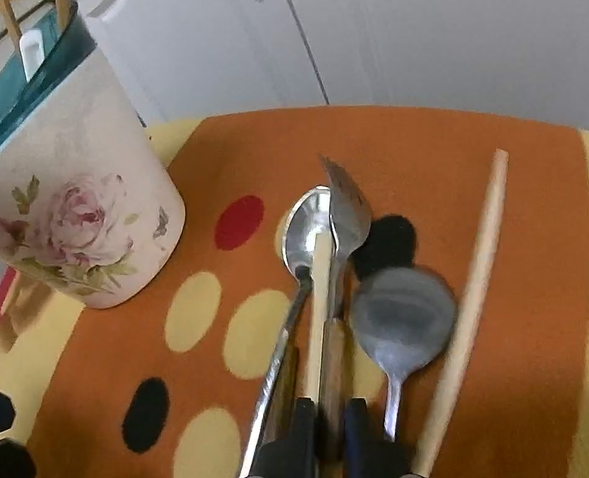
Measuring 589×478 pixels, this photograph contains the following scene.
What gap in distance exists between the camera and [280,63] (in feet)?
1.805

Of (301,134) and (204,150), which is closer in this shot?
(301,134)

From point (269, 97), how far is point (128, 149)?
0.495 m

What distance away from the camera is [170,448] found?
0.136 m

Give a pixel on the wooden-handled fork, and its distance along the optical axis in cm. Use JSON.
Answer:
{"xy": [339, 271], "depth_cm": 15.0}

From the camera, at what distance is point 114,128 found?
15.6 cm

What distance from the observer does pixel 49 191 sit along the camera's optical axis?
0.134 metres

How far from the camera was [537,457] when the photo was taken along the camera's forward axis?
0.291 ft

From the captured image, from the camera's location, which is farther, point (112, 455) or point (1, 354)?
point (1, 354)

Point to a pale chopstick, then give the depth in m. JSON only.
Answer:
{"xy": [316, 327], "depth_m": 0.137}

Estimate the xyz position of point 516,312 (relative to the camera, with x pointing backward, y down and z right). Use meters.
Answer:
(-0.122, 0.024, 0.081)

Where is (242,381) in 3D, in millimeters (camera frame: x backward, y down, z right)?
(-144, 56, -21)

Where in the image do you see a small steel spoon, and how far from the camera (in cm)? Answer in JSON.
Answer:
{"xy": [302, 234], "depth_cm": 16.7}

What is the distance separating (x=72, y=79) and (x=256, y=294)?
0.125 m

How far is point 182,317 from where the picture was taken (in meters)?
0.176

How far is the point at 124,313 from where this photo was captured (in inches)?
7.63

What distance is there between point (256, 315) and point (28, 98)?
0.439ft

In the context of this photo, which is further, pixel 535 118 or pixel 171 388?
pixel 535 118

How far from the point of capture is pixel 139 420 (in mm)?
149
